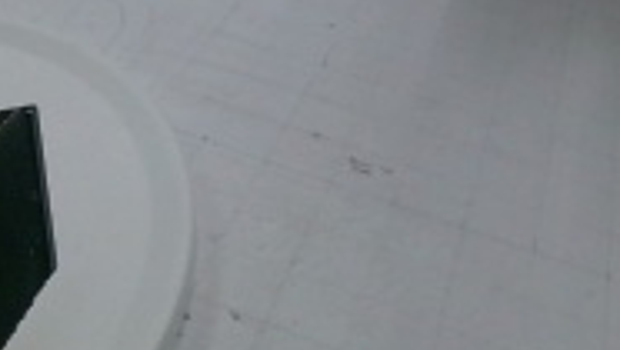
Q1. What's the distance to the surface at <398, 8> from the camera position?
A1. Somewhere near 331 mm.

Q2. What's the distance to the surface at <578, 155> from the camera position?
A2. Somewhere near 275 mm.

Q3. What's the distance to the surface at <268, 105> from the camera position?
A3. Somewhere near 275 mm.

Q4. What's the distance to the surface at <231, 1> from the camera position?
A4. Somewhere near 318 mm.

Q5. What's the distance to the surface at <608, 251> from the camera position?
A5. Somewhere near 244 mm.

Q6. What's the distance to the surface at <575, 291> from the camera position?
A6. Somewhere near 231 mm.

